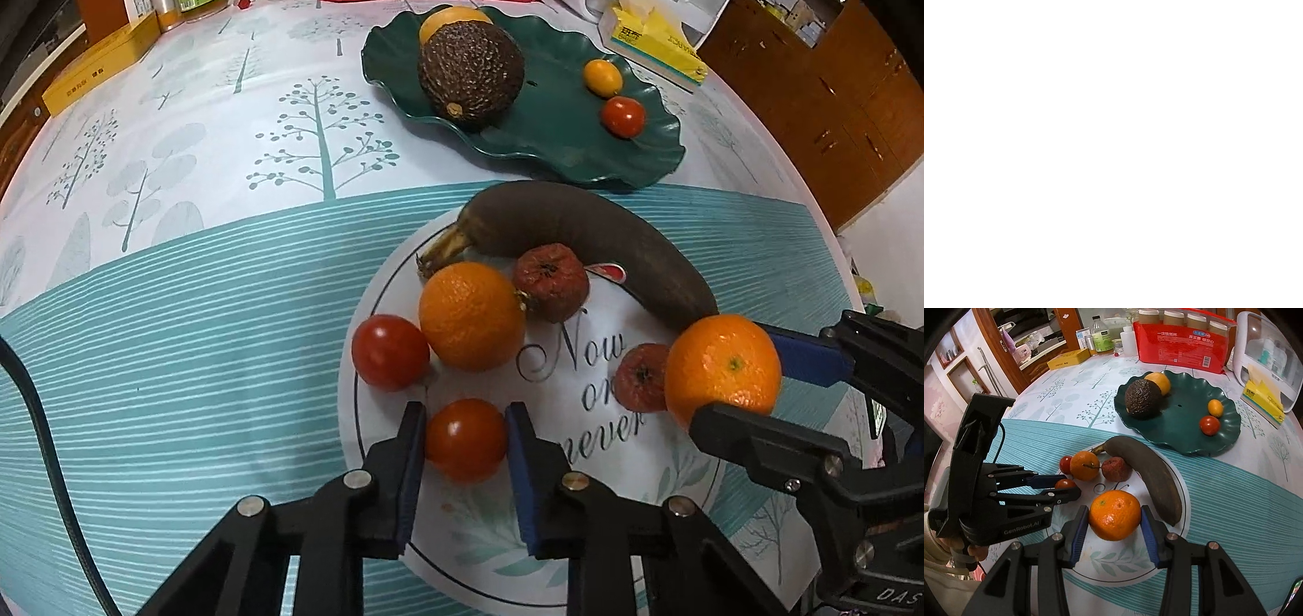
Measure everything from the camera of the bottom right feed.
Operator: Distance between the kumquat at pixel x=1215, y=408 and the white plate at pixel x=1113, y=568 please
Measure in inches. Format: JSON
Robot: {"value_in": 11}
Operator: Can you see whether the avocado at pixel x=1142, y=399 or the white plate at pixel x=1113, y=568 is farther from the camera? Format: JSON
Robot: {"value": "avocado"}
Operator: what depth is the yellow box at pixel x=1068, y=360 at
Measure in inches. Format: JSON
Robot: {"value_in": 18}
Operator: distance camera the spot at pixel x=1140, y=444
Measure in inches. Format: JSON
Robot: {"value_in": 7}
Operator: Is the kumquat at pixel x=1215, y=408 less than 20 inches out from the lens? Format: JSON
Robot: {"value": true}
